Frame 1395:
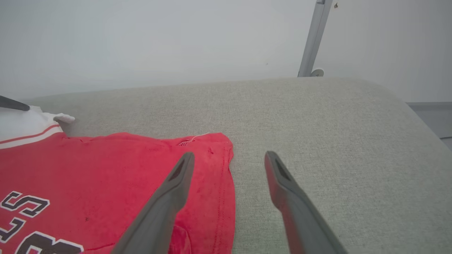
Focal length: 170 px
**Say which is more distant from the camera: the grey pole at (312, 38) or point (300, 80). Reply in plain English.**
Of the grey pole at (312, 38) and point (300, 80), the one with the larger depth is the grey pole at (312, 38).

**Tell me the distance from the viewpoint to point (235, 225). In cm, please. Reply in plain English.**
From where the picture was taken, point (235, 225) is about 18.1 centimetres away.

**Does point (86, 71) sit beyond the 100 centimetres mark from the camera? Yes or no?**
No

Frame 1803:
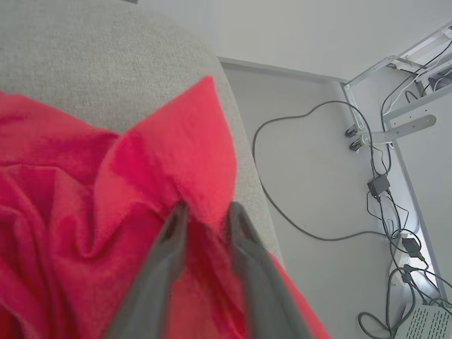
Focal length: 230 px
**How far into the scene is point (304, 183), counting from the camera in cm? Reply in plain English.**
The distance from the camera to point (304, 183) is 82.8 centimetres.

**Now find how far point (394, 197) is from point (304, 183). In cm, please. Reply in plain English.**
The Euclidean distance from point (304, 183) to point (394, 197) measures 51.0 centimetres.

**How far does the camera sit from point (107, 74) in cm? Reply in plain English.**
The distance between the lens and point (107, 74) is 21.9 centimetres.

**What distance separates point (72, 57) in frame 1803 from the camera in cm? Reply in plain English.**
The estimated depth of point (72, 57) in frame 1803 from the camera is 20.4 centimetres.

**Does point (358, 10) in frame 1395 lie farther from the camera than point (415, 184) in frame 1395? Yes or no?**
Yes

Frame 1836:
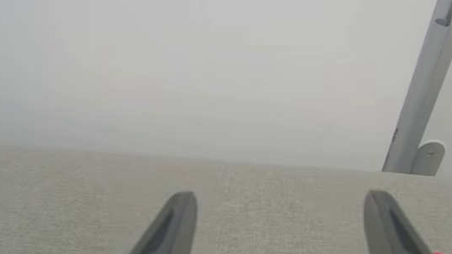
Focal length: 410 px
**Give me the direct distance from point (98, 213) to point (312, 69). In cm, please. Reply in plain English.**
A straight line from point (98, 213) to point (312, 69) would be 32.2 centimetres long.

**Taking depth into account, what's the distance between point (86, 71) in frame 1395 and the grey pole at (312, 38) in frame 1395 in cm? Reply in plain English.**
The straight-line distance between point (86, 71) in frame 1395 and the grey pole at (312, 38) in frame 1395 is 70.6 centimetres.

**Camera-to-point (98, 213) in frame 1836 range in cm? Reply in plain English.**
From the look of it, point (98, 213) in frame 1836 is 37.2 centimetres from the camera.

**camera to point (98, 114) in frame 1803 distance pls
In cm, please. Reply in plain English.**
The depth of point (98, 114) in frame 1803 is 19.6 centimetres.

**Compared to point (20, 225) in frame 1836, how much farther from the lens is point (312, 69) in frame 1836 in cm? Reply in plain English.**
From the viewpoint, point (312, 69) in frame 1836 is farther than point (20, 225) in frame 1836 by approximately 18.4 centimetres.

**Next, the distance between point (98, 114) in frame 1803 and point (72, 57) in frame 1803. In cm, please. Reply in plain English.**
The actual distance between point (98, 114) in frame 1803 and point (72, 57) in frame 1803 is close to 6.7 centimetres.

